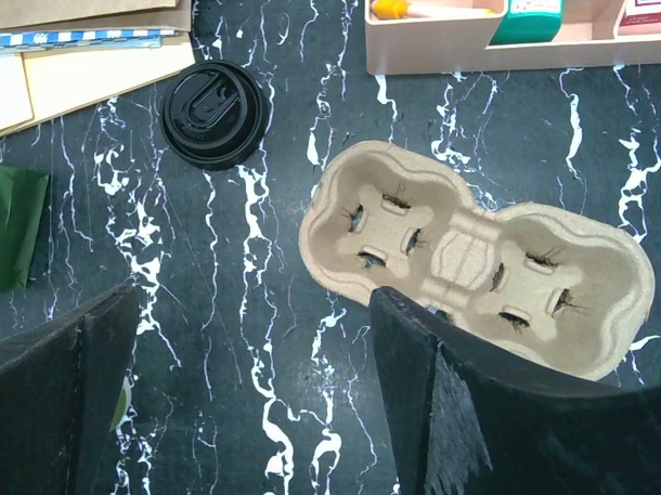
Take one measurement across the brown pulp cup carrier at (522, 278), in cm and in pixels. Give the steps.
Actual size ≈ 21.5 cm
Edge pixels: (311, 199), (643, 323)
Apparent size = √((643 − 311)² + (323 − 199)²) = 354 px
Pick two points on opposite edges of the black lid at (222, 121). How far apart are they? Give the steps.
Actual size ≈ 8.4 cm
Edge pixels: (174, 83), (256, 148)
Apparent size = √((256 − 174)² + (148 − 83)²) = 105 px
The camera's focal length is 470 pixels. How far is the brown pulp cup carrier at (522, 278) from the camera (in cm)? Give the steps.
Distance from the camera = focal length × actual size / apparent size = 470 × 21.5 / 354 = 28.5 cm
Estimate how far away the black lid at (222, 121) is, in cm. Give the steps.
Distance from the camera = focal length × actual size / apparent size = 470 × 8.4 / 105 = 37.6 cm
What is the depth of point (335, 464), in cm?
37.7
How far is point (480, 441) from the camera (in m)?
0.07
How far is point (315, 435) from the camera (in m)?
0.38
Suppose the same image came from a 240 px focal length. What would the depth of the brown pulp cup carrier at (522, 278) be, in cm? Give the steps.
Distance from the camera = focal length × actual size / apparent size = 240 × 21.5 / 354 = 14.6 cm
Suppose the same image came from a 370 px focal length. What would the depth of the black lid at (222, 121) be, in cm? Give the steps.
Distance from the camera = focal length × actual size / apparent size = 370 × 8.4 / 105 = 29.6 cm
